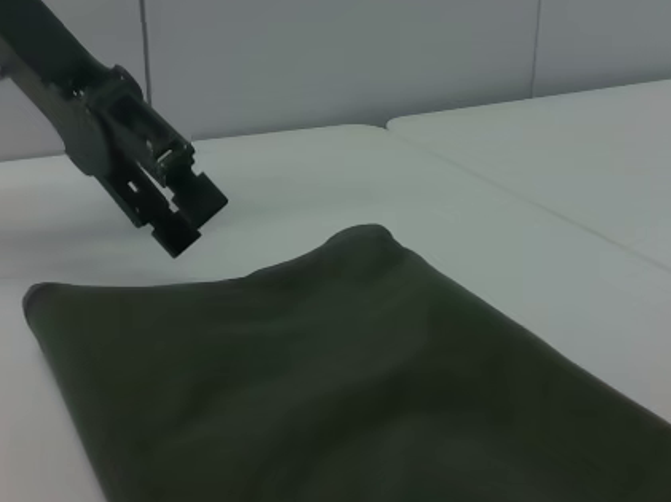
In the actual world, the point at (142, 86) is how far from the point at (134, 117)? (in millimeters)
311mm
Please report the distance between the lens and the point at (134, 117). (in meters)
0.48m
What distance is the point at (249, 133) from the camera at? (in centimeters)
84cm
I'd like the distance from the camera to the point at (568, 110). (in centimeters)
91cm
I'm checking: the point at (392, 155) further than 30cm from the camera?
yep
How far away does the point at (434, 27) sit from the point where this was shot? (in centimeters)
88cm
